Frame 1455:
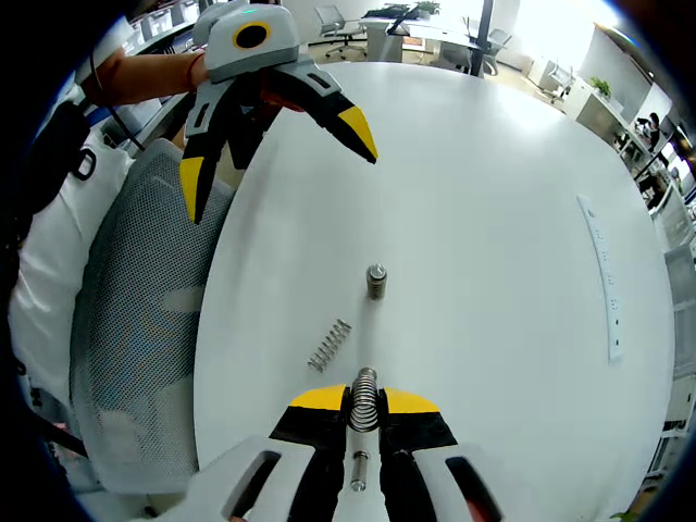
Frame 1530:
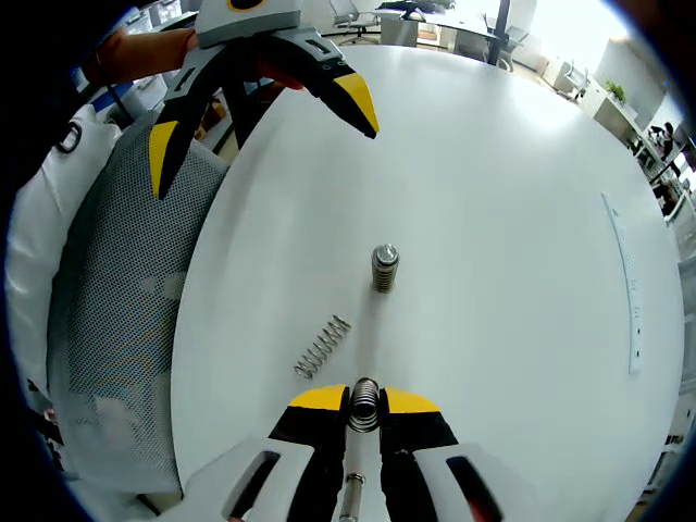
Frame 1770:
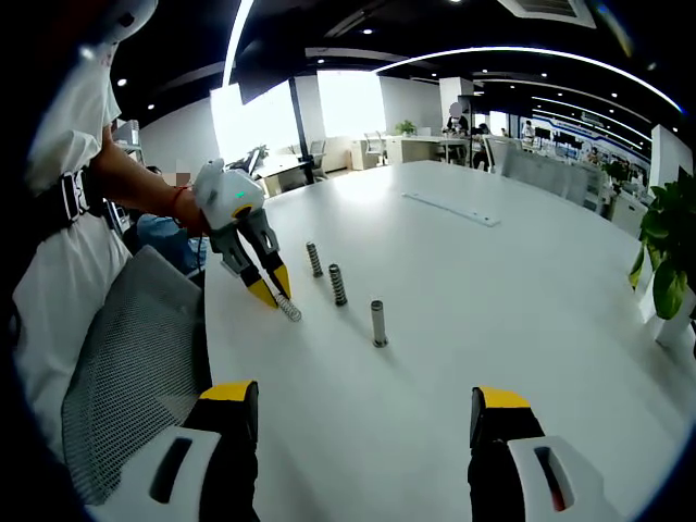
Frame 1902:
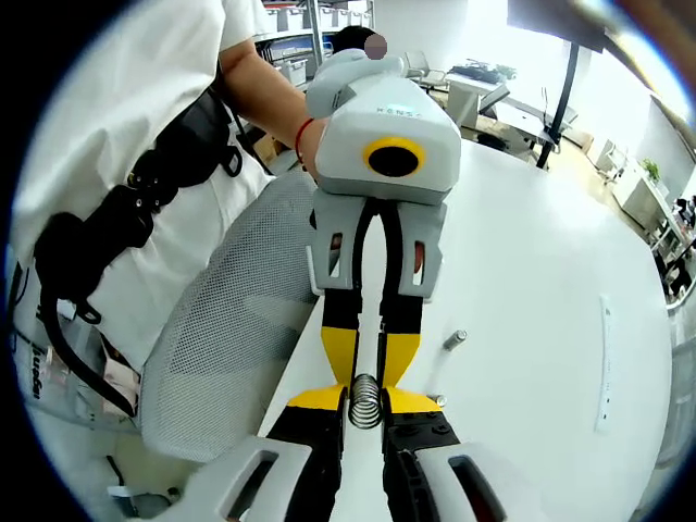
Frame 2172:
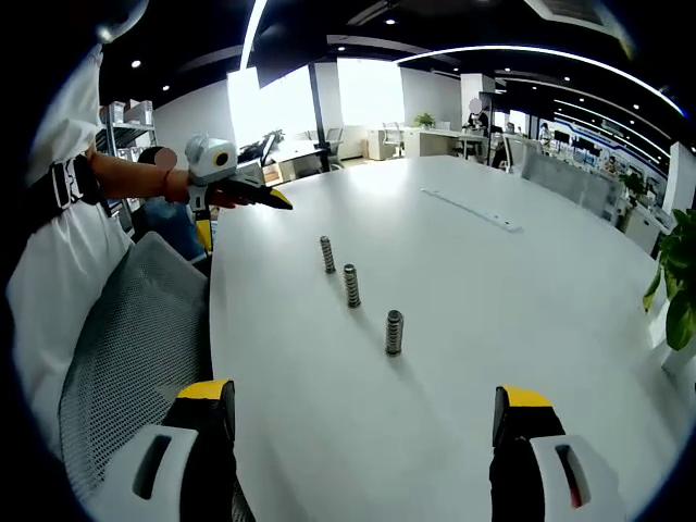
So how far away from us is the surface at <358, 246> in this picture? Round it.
15 inches
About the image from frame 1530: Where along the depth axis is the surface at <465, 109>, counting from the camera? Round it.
10 inches
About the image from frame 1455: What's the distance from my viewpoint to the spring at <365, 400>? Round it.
4 inches
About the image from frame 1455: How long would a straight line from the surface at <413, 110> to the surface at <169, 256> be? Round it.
17 inches
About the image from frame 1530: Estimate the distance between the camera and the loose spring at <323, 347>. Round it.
7 inches
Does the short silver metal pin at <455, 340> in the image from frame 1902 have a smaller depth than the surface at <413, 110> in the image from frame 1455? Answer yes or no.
yes
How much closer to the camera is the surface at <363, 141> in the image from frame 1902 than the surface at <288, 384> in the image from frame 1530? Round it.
3 inches
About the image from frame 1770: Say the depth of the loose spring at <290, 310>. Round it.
12 inches
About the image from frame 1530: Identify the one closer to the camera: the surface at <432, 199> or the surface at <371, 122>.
the surface at <371, 122>
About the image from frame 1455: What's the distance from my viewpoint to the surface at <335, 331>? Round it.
8 inches
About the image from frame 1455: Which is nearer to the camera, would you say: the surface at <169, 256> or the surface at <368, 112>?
the surface at <169, 256>
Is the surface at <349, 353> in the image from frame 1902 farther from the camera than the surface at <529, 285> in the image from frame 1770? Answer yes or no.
no
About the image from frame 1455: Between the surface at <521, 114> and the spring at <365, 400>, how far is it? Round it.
25 inches
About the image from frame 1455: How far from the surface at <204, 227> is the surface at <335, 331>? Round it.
9 inches
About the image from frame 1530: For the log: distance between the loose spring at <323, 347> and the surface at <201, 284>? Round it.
5 inches
